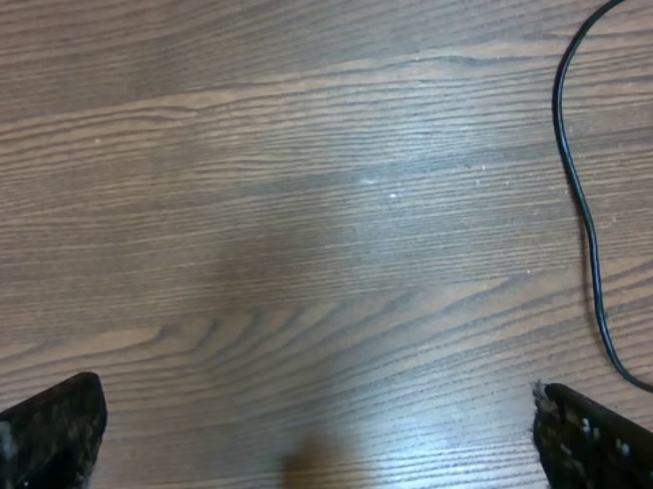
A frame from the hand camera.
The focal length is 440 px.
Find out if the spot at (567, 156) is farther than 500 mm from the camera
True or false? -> false
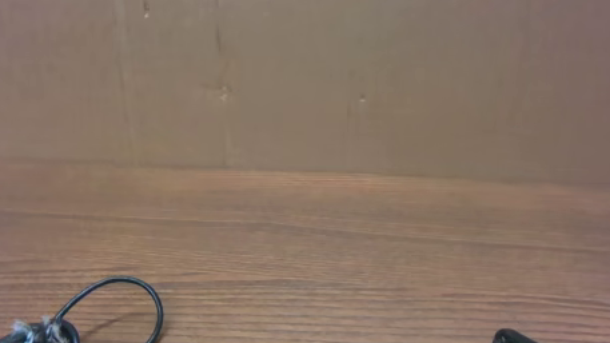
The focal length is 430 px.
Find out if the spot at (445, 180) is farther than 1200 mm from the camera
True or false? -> false
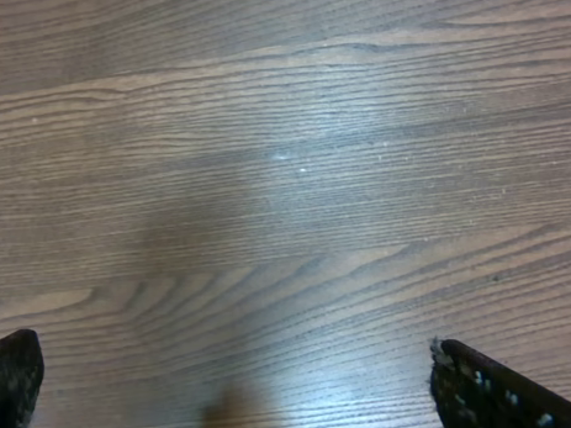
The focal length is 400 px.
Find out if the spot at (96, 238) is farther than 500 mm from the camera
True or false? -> false
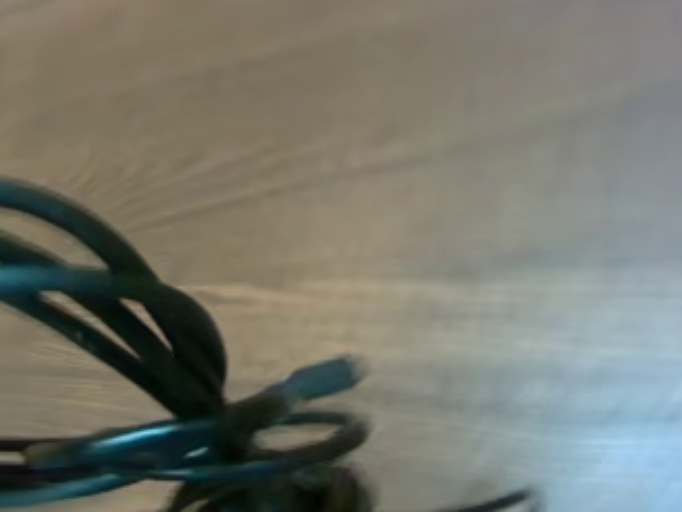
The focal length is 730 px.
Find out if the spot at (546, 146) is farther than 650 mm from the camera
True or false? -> false
